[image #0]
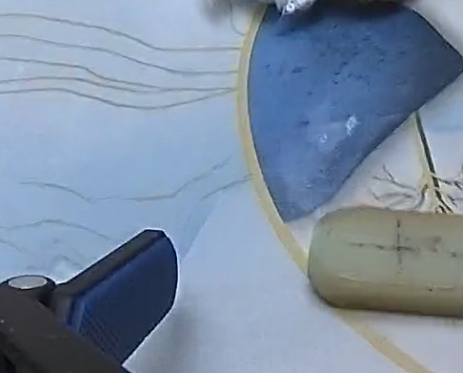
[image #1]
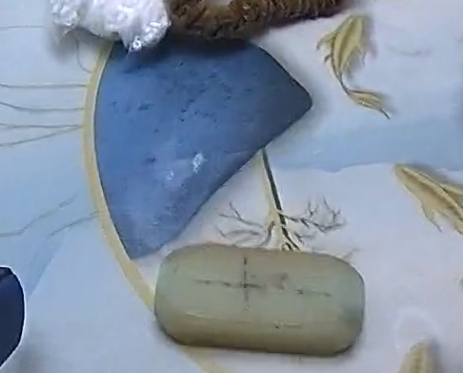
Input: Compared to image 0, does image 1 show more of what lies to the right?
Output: Yes.
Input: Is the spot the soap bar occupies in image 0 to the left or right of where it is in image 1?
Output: Right.
